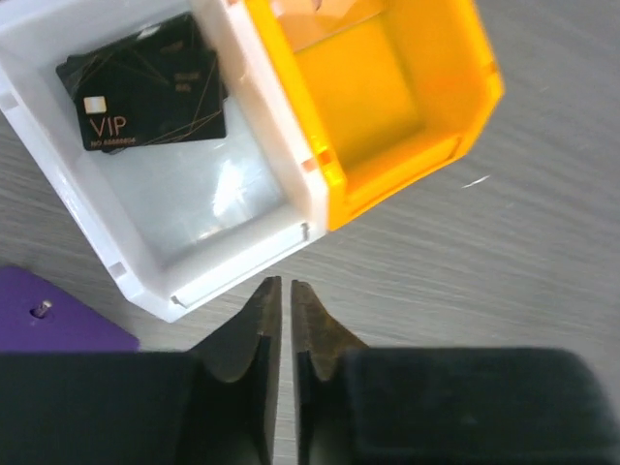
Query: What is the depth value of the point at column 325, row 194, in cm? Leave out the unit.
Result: 23.4
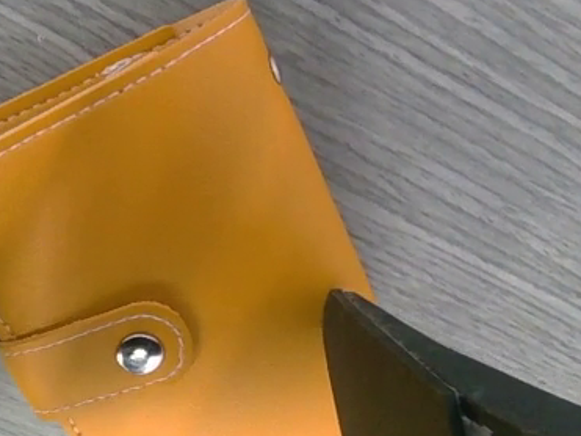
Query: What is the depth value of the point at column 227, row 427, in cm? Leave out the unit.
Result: 15.4
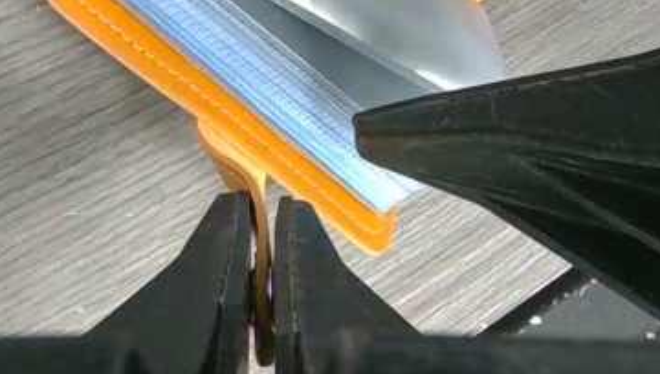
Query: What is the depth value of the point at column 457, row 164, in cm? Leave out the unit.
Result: 15.2
